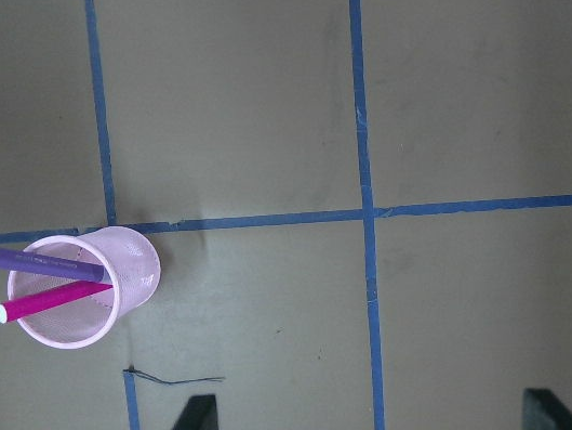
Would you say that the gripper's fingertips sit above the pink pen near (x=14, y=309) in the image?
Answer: No
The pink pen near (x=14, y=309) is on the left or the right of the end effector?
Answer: Left
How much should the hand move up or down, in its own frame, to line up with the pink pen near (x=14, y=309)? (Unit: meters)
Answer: Down: 0.033 m
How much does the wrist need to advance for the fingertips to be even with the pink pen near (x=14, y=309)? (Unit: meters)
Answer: 0.217 m
